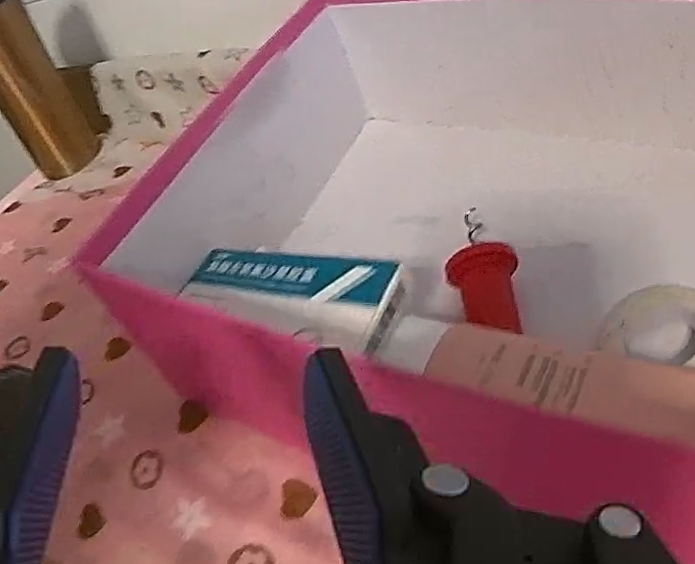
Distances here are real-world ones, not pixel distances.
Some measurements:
**Question:** How long would a straight line from the spot at (70, 174) to the spot at (180, 237) be? No need to be exact.
**Answer:** About 12 inches apart.

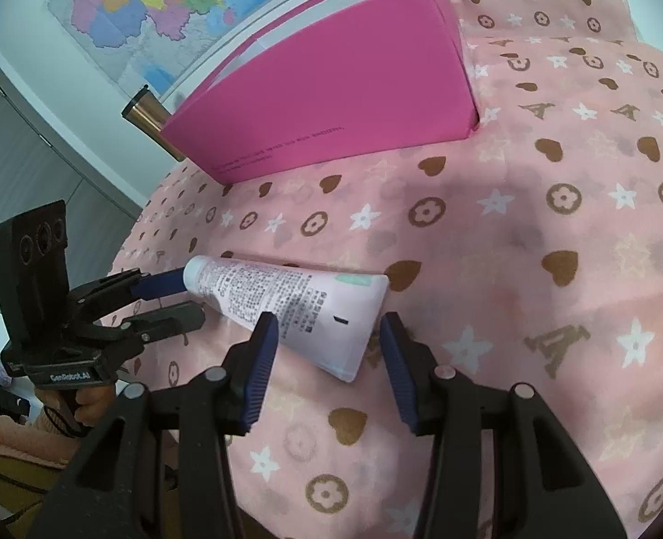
**Question:** How long would a straight line from the spot at (480, 34) to the spot at (342, 309) be? No need to be exact.
**Answer:** About 14 inches apart.

